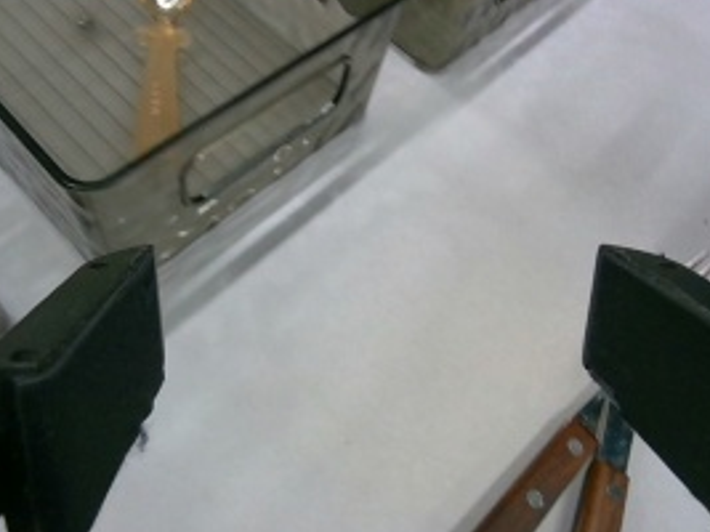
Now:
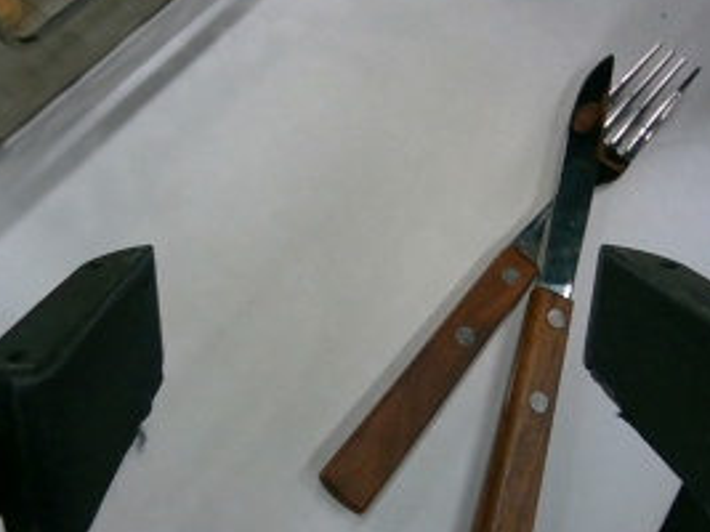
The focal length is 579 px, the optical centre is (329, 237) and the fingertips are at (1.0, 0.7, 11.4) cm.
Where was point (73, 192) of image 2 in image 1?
[203, 325]
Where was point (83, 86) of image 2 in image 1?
[219, 230]
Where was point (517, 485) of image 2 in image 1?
out of view
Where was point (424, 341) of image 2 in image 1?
[496, 499]
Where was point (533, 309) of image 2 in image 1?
[592, 481]
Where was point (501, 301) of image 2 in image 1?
[566, 470]
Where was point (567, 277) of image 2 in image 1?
[623, 457]
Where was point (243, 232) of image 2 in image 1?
[345, 378]
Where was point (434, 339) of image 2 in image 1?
[507, 498]
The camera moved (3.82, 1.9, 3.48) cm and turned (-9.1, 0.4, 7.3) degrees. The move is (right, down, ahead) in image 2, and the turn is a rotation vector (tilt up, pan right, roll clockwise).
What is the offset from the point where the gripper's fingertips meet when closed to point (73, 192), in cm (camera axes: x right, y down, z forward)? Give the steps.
In image 1: (203, 325)
Lens distortion: small
Corrected for the turn = (203, 325) rotated by (9.1, -0.4, -7.3) degrees = (207, 248)
Parallax in x = 207 − 73 = 134 px
Pixels from centre = 207 − 329 = -122 px
Depth = (focal length × move right − pixels from centre × move ahead) / parallax = (579 × 3.82 − (-122) × 3.48) / 134 = (2211.78 − (-424.56)) / 134 = 2636.34 / 134 = 19.7 cm
Right of the camera = (x − centre x) × depth / focal length = (73 − 329) × 19.7 / 579 = -8.7 cm
Down from the camera = (y − centre y) × depth / focal length = (192 − 237) × 19.7 / 579 = -1.5 cm
From the fingertips = (right, down, depth) − fingertips = (-8.7, -1.5, 19.7) − (1.0, 0.7, 11.4) = (-9.7, -2.2, 8.3) cm
Between the fingers? no
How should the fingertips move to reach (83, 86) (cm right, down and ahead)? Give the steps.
In image 1: (219, 230)
Lens distortion: small
Corrected for the turn = (219, 230) rotated by (9.1, -0.4, -7.3) degrees = (207, 152)
Parallax in x = 207 − 83 = 124 px
Pixels from centre = 207 − 329 = -122 px
Depth = (focal length × move right − pixels from centre × move ahead) / parallax = (579 × 3.82 − (-122) × 3.48) / 124 = (2211.78 − (-424.56)) / 124 = 2636.34 / 124 = 21.3 cm
Right of the camera = (x − centre x) × depth / focal length = (83 − 329) × 21.3 / 579 = -9.0 cm
Down from the camera = (y − centre y) × depth / focal length = (86 − 237) × 21.3 / 579 = -5.6 cm
From the fingertips = (right, down, depth) − fingertips = (-9.0, -5.6, 21.3) − (1.0, 0.7, 11.4) = (-10.0, -6.3, 9.9) cm
Between the fingers? no
